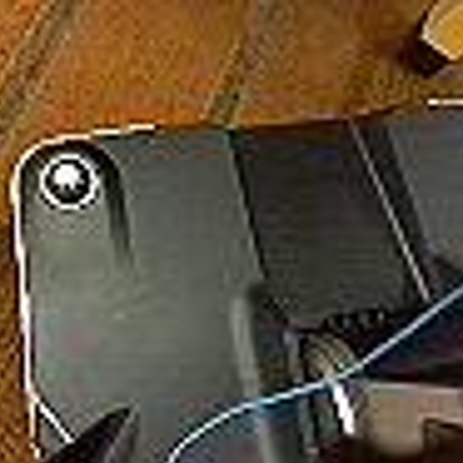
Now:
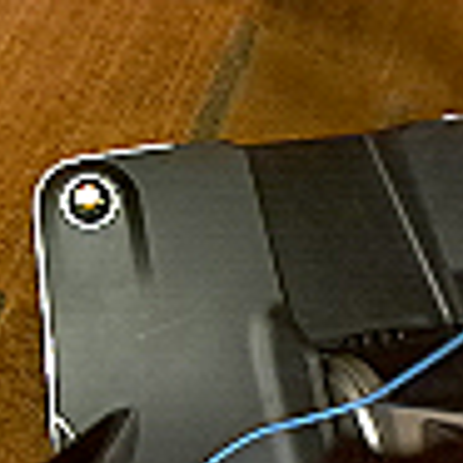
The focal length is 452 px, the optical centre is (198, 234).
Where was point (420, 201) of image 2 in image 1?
[402, 183]
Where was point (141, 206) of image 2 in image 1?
[121, 187]
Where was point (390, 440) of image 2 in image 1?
[365, 418]
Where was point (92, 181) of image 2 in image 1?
[72, 161]
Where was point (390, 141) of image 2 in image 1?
[374, 126]
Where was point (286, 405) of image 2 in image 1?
[264, 384]
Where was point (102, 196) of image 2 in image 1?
[82, 176]
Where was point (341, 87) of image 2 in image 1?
[328, 73]
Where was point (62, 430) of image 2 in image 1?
[38, 409]
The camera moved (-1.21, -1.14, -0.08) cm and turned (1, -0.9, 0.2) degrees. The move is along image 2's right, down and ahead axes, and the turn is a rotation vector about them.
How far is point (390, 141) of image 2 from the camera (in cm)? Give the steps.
In image 1: (374, 126)
Lens distortion: small
Without the rotation = (374, 126) rotated by (-1, 0.9, -0.2) degrees = (381, 133)
Parallax in x = 381 - 390 = -9 px, too small to triangulate
Depth by eye ≈ 53.7 cm
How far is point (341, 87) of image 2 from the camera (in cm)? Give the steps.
In image 1: (328, 73)
Lens distortion: small
Without the rotation = (328, 73) rotated by (-1, 0.9, -0.2) degrees = (334, 81)
Parallax in x = 334 - 341 = -7 px, too small to triangulate
Depth by eye ≈ 85.8 cm
